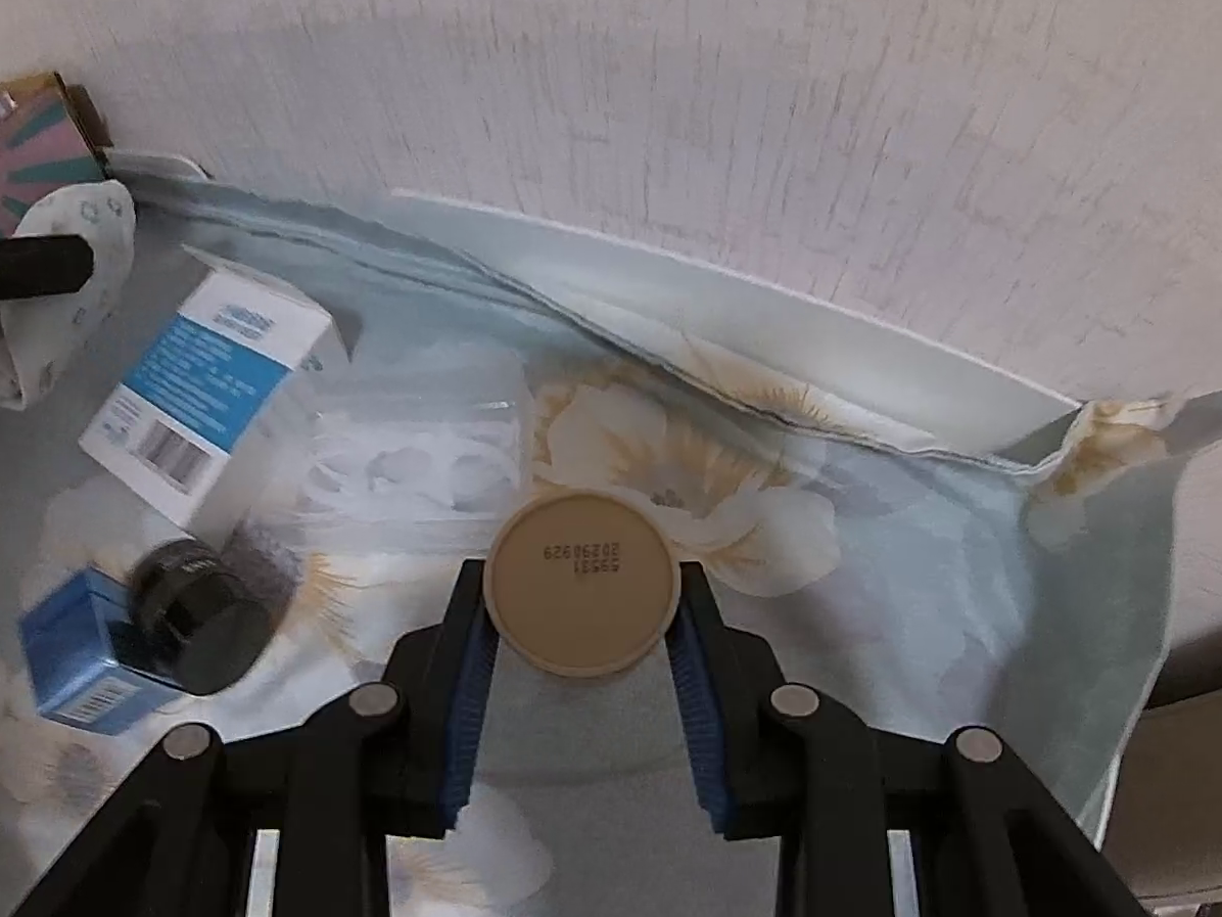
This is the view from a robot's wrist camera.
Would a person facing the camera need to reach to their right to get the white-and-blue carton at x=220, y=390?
yes
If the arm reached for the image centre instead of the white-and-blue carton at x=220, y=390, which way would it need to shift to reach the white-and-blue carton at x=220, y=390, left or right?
left
